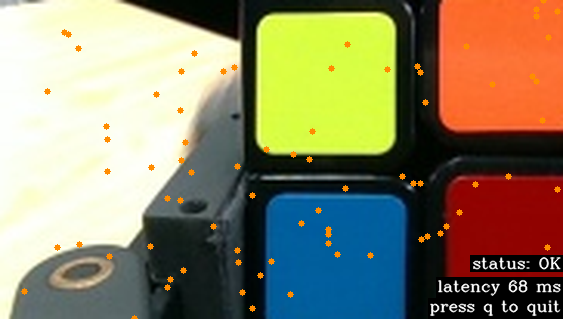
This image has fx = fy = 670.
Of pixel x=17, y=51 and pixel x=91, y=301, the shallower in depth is pixel x=91, y=301.
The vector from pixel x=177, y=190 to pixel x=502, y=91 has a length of 1.6 inches.
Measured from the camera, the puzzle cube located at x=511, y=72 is 2.9 inches away.
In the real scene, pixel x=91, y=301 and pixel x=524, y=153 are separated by 1.9 inches, point to point.
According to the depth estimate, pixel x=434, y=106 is 3.0 inches from the camera.
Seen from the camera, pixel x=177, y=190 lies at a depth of 3.3 inches.
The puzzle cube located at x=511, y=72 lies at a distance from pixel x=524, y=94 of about 0.1 inches.
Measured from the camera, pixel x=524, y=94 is 2.9 inches away.
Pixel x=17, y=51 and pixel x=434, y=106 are 20.8 inches apart.
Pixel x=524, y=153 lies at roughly 3.0 inches from the camera.
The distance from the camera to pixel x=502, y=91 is 2.9 inches.
